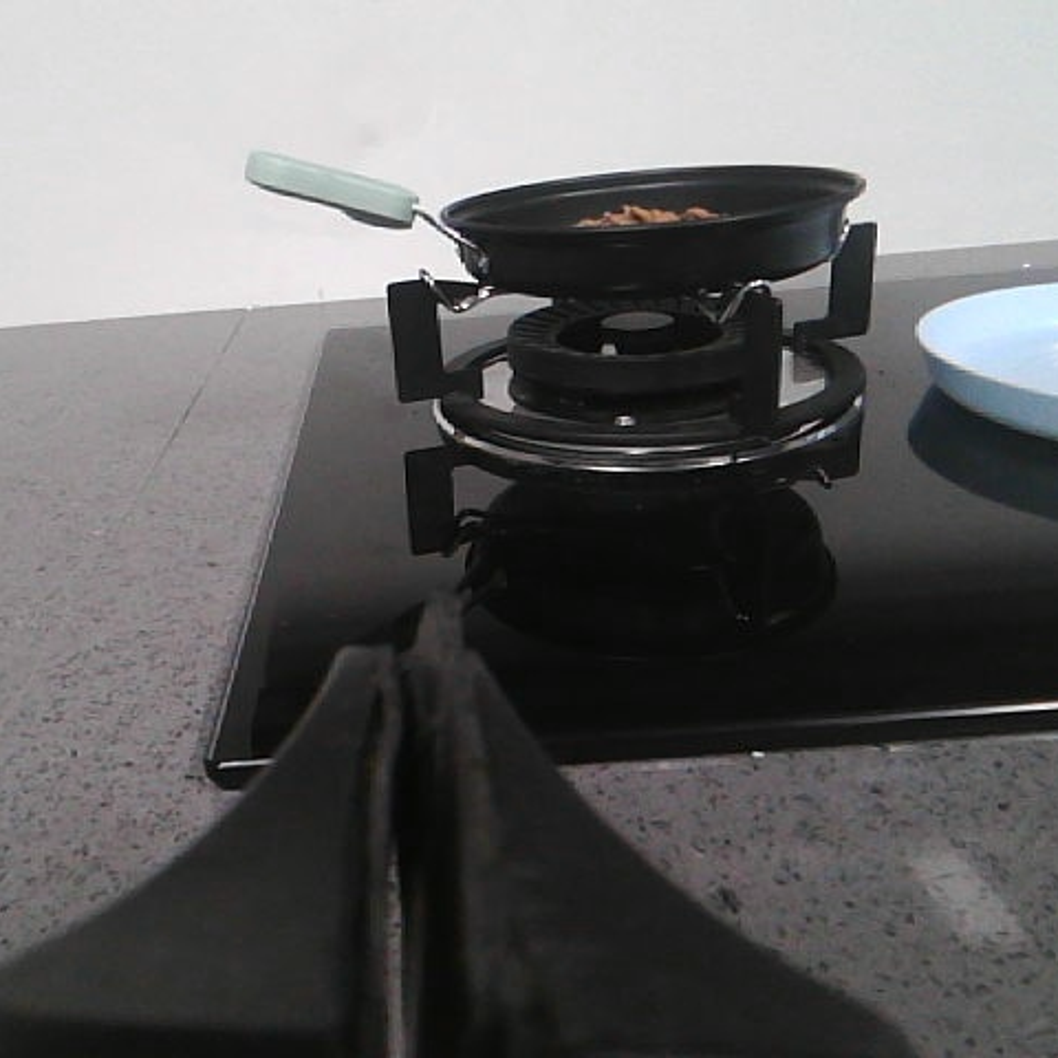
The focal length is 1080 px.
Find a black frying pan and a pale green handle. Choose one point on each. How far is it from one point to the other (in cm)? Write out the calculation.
Black frying pan: at (779, 225), depth ≈ 36.6 cm
Pale green handle: at (386, 203), depth ≈ 39.5 cm
Difference across the image ≈ 13.4 cm
Depth difference = 39.5 − 36.6 = 2.9 cm
Total distance = √(difference across the image² + depth difference²) = √(13.4² + 2.9²) = 13.7 cm
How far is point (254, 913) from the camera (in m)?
0.07
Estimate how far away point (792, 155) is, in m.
0.69
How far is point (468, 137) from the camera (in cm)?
68.8
